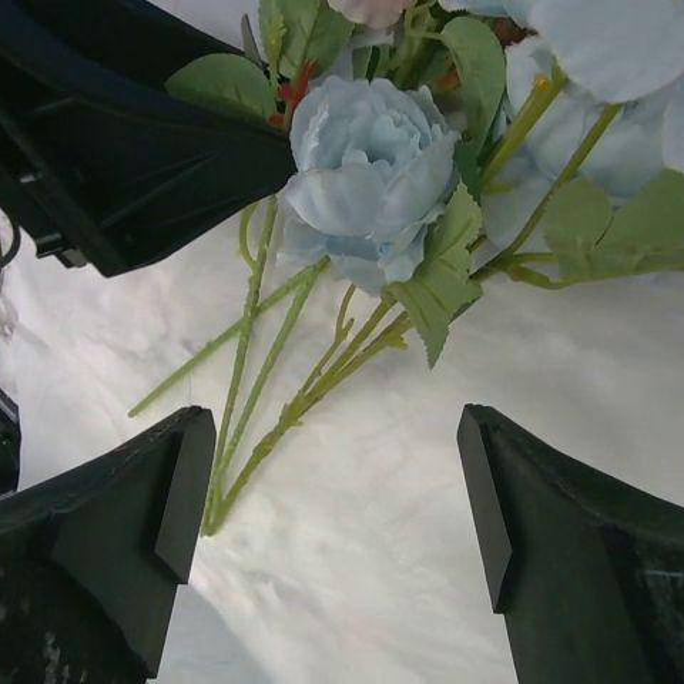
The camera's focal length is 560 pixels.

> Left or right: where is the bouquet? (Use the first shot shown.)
Right
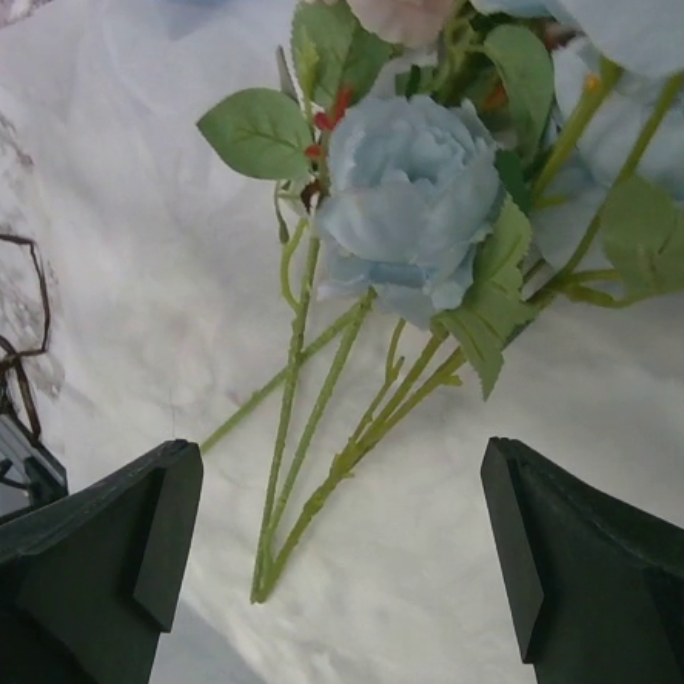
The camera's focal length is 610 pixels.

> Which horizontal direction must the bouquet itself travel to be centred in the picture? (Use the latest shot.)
Left
